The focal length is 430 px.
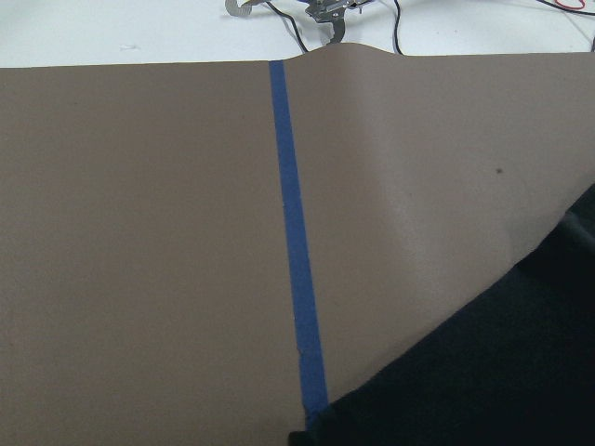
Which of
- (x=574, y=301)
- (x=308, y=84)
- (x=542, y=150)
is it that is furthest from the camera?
(x=308, y=84)

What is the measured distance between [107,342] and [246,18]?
47.3 cm

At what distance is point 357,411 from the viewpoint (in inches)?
6.55

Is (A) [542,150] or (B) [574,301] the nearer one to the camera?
(B) [574,301]

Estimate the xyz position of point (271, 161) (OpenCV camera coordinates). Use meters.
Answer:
(-0.015, -0.037, 0.248)

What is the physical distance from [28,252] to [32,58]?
0.368 meters

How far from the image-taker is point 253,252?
211 mm

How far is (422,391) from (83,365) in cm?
13.7

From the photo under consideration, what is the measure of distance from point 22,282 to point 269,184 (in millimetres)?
127

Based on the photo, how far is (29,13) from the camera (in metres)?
0.529

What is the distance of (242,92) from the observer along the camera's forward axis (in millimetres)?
284

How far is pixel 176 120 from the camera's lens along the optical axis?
0.266 m

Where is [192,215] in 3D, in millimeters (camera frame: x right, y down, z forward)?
(-54, -5, 223)

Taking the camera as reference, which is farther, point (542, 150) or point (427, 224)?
point (542, 150)

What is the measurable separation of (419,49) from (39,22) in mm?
457

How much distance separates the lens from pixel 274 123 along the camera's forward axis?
10.52 inches

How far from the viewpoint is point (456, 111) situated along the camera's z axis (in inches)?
10.98

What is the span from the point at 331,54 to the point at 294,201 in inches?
5.11

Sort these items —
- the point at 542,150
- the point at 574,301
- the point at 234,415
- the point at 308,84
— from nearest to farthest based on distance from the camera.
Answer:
1. the point at 234,415
2. the point at 574,301
3. the point at 542,150
4. the point at 308,84

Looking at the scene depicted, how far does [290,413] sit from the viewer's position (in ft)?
0.549

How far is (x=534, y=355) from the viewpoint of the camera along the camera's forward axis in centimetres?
18.2

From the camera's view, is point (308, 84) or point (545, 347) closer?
point (545, 347)

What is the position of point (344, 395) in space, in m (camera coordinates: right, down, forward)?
(0.018, 0.067, 0.172)
